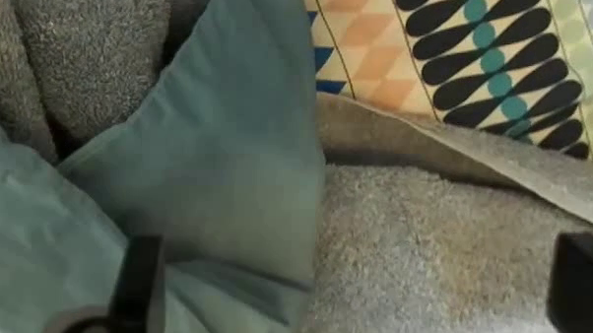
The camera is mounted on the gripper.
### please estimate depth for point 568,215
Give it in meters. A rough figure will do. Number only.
0.51

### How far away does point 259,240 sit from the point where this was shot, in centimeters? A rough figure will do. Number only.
37

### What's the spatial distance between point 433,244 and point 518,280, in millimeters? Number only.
71

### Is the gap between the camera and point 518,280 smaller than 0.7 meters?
Yes.

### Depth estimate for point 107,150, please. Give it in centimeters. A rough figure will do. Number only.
30

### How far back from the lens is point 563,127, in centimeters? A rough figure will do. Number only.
53

